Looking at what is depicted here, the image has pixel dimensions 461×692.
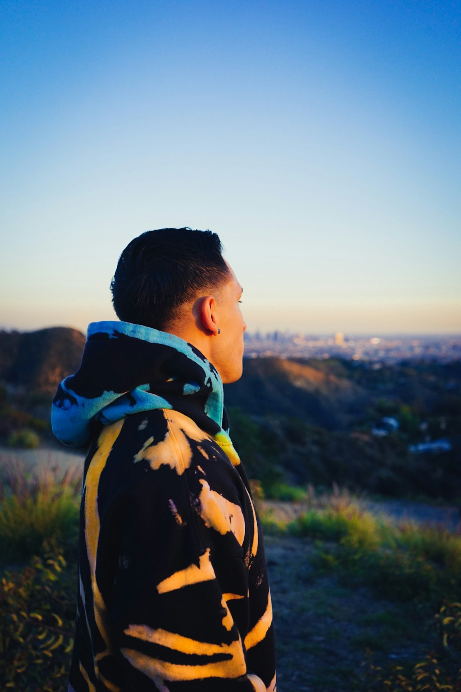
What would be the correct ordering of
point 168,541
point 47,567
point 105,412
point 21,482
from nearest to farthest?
point 168,541, point 105,412, point 47,567, point 21,482

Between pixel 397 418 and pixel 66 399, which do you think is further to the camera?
pixel 397 418

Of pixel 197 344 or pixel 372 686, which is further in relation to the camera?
pixel 372 686

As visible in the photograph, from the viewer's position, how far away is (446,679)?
294 cm

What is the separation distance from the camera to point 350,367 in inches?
2432

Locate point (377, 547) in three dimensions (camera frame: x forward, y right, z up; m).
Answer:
(6.15, 1.86, -2.55)

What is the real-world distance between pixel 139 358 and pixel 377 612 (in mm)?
4405

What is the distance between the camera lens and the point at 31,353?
75.2ft

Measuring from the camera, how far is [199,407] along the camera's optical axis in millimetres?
1408

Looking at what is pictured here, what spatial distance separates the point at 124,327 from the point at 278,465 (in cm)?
2082

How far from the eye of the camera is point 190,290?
4.83 feet

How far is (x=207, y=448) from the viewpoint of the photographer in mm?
1214

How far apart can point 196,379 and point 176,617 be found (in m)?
0.57

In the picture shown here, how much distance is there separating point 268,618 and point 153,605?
52cm

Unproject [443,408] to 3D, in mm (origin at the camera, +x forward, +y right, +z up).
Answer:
(44562, 19533, -5777)

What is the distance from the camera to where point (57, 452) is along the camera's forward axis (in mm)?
13273

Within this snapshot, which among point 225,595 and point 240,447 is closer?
point 225,595

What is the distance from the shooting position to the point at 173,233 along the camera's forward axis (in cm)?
153

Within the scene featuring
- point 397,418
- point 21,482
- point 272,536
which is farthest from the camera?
point 397,418

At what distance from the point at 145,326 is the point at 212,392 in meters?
0.27

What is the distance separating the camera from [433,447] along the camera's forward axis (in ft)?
100

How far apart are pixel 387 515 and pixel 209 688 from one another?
1318 cm

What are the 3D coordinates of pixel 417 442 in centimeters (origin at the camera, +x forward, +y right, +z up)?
(3309, 1278, -655)
